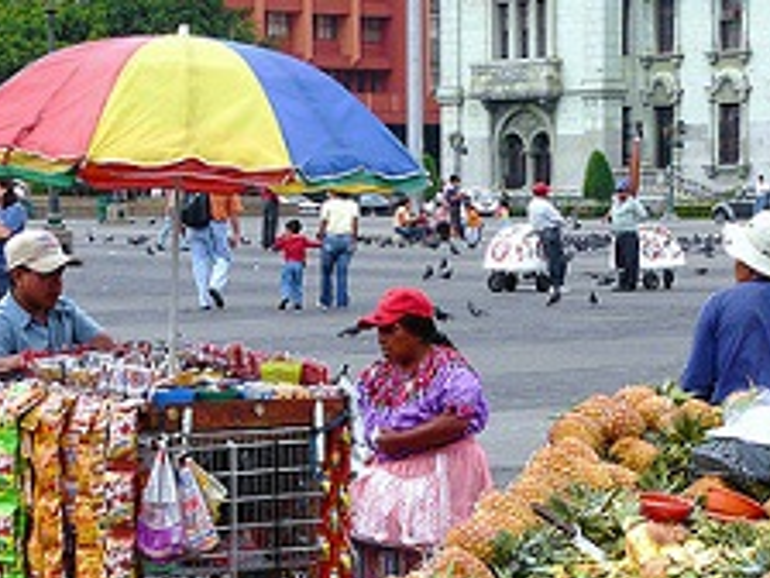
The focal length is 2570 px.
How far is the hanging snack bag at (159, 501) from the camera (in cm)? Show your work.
Opposite edges: (160, 442), (159, 560)
Real span ≈ 39.2 cm
Apparent span = √((160 - 159)² + (560 - 442)²) = 118 px
Depth = focal length · real span / apparent span = 2570 · 39.2 / 118 = 853.8 cm
